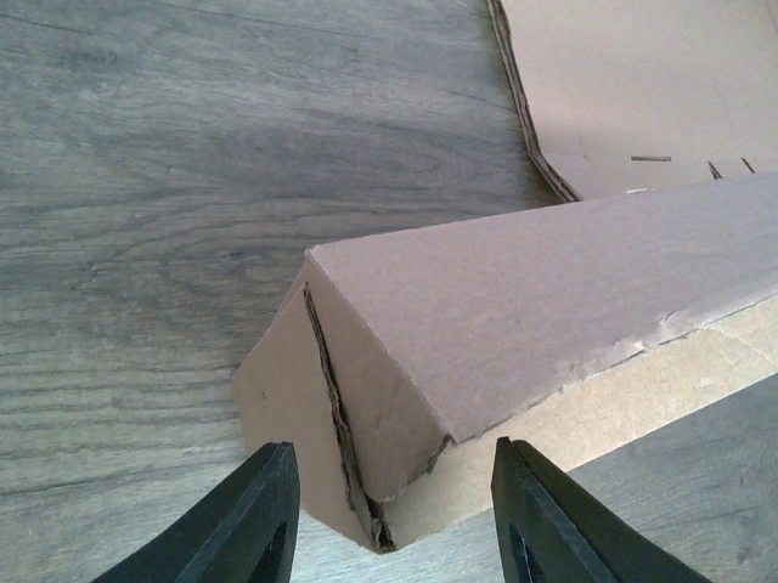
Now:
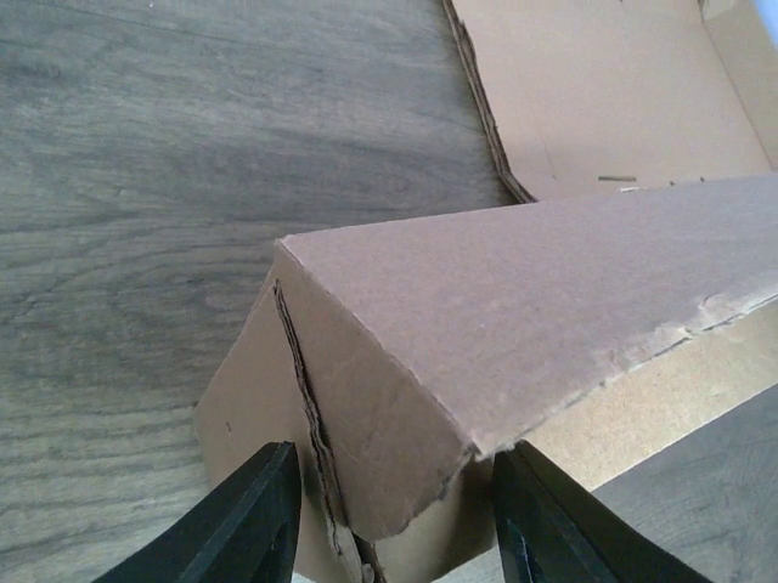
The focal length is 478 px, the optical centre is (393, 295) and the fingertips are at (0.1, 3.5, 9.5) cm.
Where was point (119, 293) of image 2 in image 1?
[170, 263]
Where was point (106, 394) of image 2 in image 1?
[159, 353]
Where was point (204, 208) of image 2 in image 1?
[245, 186]
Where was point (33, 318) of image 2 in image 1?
[97, 285]
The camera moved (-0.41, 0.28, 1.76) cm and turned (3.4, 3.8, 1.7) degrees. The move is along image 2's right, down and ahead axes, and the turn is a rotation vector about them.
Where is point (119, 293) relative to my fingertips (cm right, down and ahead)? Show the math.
Same point in image 1: (170, 263)
Lens distortion: small
Without the rotation = (170, 263) rotated by (-3.4, -3.8, -1.7) degrees = (130, 298)
Disparity in x = 130 - 119 = 11 px
Pixels from centre = 130 - 393 = -263 px
Depth = (focal length * move right - pixels from centre * move ahead) / disparity = (478 * (-0.41) - (-263) * 1.76) / 11 = (-195.98 - (-462.88)) / 11 = 266.9 / 11 = 24.3 cm
Right of the camera ~ -14.1 cm
Down from the camera ~ -0.1 cm
From the fingertips = (right, down, depth) - fingertips = (-14.1, -0.1, 24.3) - (0.1, 3.5, 9.5) = (-14.2, -3.6, 14.8) cm
Between the fingers? no
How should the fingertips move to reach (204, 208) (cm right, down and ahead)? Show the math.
Same point in image 1: (245, 186)
Lens distortion: small
Without the rotation = (245, 186) rotated by (-3.4, -3.8, -1.7) degrees = (209, 218)
Disparity in y = 218 - 208 = 10 px
Pixels from centre = 218 - 295 = -77 px
Depth = (focal length * move down - pixels from centre * move ahead) / disparity = (478 * 0.28 - (-77) * 1.76) / 10 = (133.84 - (-135.52)) / 10 = 269.36 / 10 = 26.9 cm
Right of the camera ~ -10.8 cm
Down from the camera ~ -5.0 cm
From the fingertips = (right, down, depth) - fingertips = (-10.8, -5.0, 26.9) - (0.1, 3.5, 9.5) = (-10.9, -8.5, 17.4) cm
Between the fingers? no
